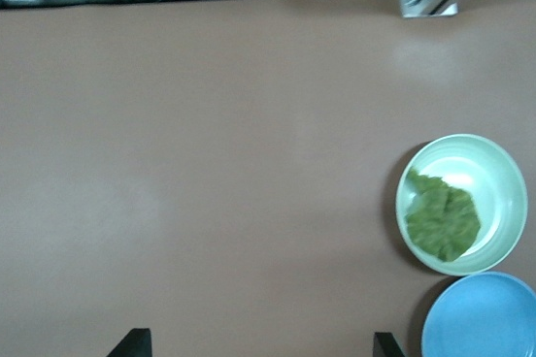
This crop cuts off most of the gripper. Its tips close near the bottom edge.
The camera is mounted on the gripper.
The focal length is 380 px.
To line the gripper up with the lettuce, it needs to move 9.2 inches right.
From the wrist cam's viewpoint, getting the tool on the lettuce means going up.
